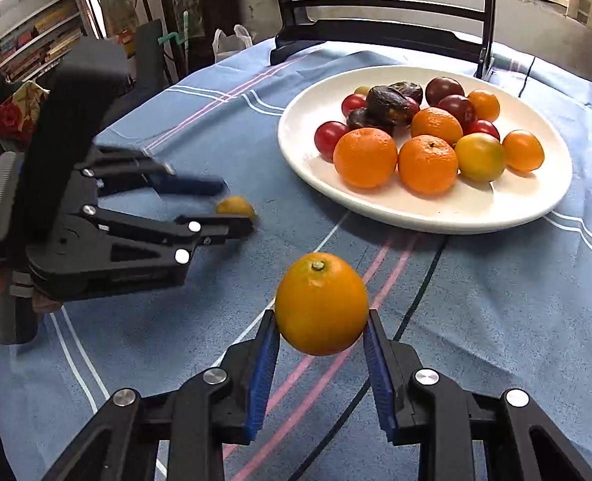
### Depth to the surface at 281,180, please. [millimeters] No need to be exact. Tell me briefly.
253 millimetres or so.

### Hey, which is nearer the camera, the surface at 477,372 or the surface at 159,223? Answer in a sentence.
The surface at 477,372 is the nearer one.

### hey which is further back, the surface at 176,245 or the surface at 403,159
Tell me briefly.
The surface at 403,159, by depth.

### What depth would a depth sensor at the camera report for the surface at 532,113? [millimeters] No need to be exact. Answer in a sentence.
The camera is 218 millimetres from the surface at 532,113.

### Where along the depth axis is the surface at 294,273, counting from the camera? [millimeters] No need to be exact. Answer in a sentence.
It's roughly 112 millimetres from the lens.

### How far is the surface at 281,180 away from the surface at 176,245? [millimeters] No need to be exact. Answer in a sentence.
I'd say 121 millimetres.

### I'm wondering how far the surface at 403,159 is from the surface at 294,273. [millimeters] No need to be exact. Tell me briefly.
Around 130 millimetres.

